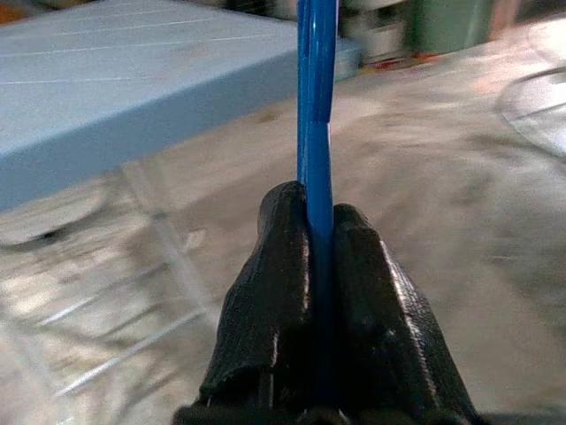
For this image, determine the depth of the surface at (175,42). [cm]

45.3

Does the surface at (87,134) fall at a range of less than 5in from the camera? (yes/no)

no

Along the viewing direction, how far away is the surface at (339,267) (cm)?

6.8

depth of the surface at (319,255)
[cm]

7.3

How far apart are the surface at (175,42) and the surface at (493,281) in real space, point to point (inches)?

37.0

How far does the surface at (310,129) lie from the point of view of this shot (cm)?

8.1

